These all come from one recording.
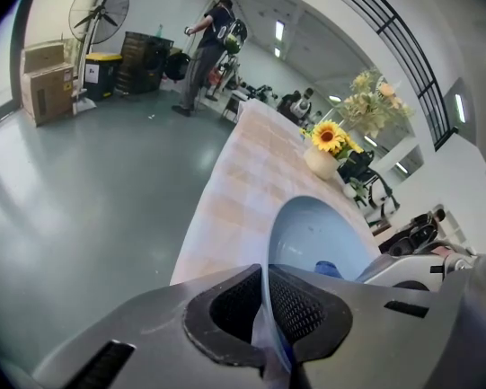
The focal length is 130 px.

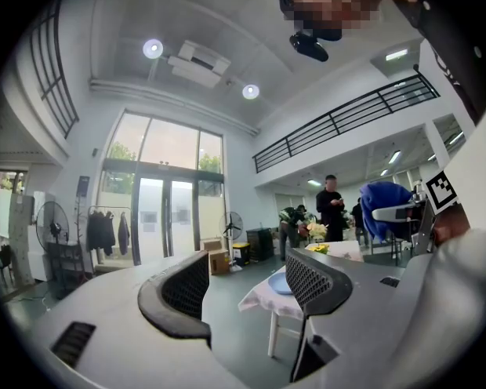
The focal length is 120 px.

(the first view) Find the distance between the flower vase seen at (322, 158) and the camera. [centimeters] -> 36 cm
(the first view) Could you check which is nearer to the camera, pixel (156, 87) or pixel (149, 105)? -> pixel (149, 105)
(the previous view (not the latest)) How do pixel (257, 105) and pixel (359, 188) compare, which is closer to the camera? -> pixel (359, 188)
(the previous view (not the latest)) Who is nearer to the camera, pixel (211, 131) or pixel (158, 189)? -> pixel (158, 189)
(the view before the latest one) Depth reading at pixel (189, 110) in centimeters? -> 185 cm
